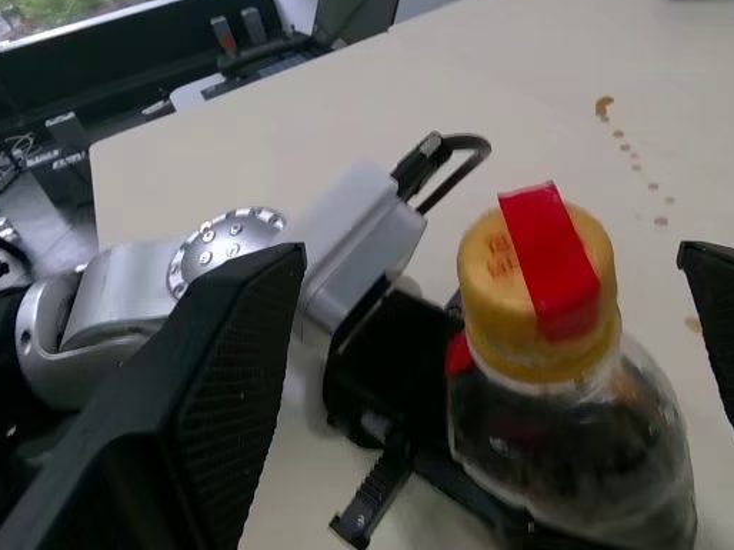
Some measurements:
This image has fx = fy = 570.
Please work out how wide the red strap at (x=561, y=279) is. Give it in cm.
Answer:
1.2 cm.
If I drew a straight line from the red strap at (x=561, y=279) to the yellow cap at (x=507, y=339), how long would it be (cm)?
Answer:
1.5 cm.
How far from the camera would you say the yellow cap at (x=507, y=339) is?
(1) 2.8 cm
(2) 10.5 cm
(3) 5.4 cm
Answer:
(2) 10.5 cm
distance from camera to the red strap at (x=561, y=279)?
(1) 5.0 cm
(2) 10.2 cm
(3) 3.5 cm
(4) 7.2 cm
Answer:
(2) 10.2 cm
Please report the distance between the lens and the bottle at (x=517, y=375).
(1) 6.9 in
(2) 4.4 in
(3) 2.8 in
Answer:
(2) 4.4 in
